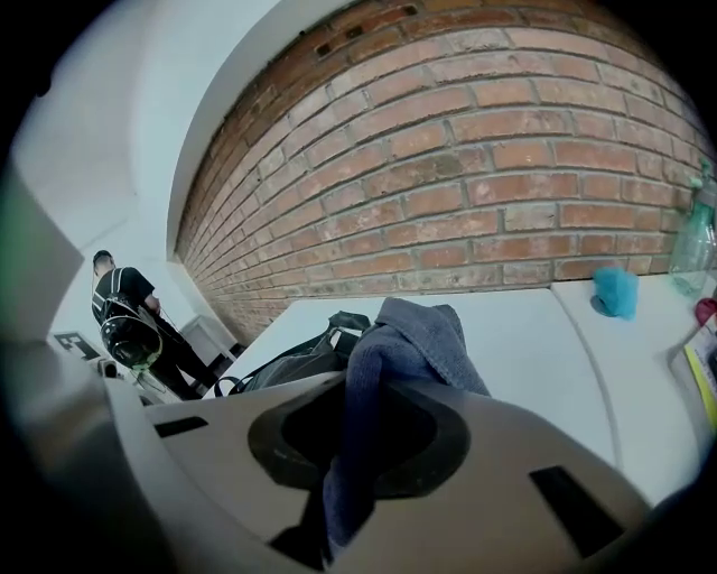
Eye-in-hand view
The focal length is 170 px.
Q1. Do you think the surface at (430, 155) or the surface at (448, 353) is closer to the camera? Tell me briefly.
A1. The surface at (448, 353), I think.

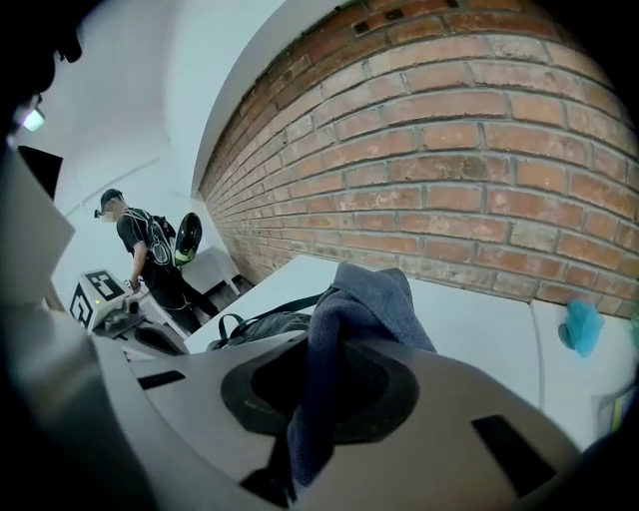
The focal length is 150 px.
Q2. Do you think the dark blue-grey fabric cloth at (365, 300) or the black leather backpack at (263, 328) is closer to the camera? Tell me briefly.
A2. The dark blue-grey fabric cloth, I think.

